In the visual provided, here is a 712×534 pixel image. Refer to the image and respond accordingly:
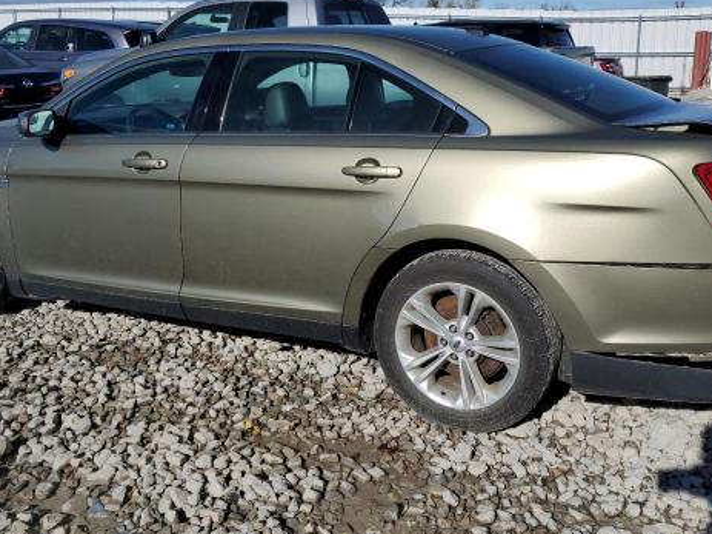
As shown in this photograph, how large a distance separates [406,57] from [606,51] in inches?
1018

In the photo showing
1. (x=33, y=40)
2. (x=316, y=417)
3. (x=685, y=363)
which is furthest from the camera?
(x=33, y=40)

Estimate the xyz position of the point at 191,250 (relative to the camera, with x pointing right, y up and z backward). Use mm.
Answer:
(-791, 82, -4064)

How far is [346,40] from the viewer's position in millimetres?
3793

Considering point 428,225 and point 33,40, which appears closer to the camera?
point 428,225

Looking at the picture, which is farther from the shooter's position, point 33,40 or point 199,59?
point 33,40

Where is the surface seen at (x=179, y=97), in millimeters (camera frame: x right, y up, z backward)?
(-890, 852, -4225)

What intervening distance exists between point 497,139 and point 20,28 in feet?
43.7

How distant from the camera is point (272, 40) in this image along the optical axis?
3.99 metres

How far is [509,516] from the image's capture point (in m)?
2.99

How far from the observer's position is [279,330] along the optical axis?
155 inches

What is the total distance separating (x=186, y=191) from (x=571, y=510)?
2.22 metres

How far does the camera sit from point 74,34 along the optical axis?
1365 cm

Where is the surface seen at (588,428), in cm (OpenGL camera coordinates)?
(99, -68, -359)

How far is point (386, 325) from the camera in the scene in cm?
362

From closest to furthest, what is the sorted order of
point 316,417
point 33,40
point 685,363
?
1. point 685,363
2. point 316,417
3. point 33,40

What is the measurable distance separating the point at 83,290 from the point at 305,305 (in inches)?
54.5

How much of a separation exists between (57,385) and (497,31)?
371 inches

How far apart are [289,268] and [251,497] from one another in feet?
3.56

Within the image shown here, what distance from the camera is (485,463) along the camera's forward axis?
3325 mm

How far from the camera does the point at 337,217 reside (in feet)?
11.9

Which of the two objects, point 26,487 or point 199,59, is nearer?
point 26,487

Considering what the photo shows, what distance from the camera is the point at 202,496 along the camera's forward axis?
3.13 m
